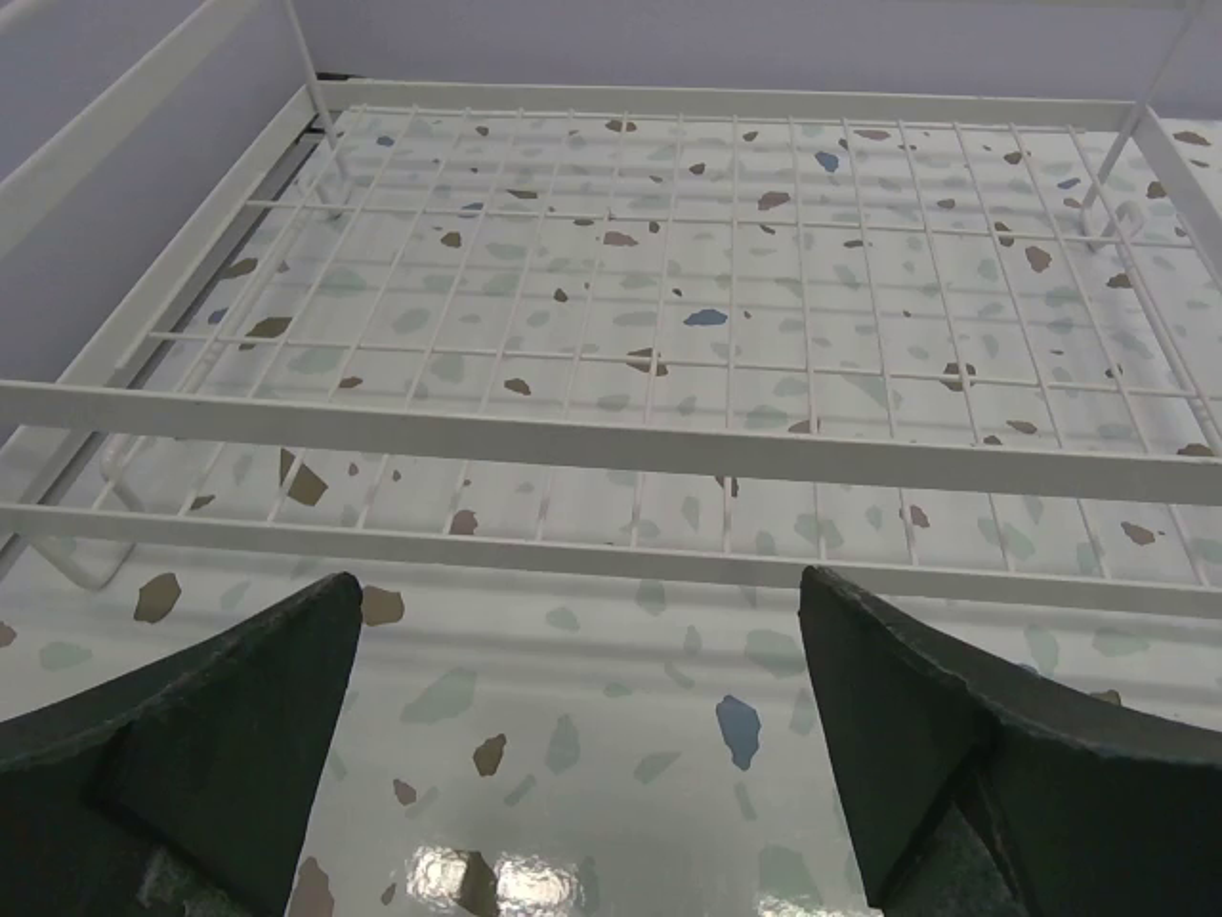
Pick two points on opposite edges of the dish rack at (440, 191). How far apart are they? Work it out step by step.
Physical size ≈ 47.6 cm
Opposite edges: (131, 292), (1184, 319)
Apparent size = sqrt((1184 - 131)^2 + (319 - 292)^2) = 1053 px
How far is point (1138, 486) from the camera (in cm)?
17.8
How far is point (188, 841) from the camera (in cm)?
8.9
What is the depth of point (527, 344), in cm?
32.6
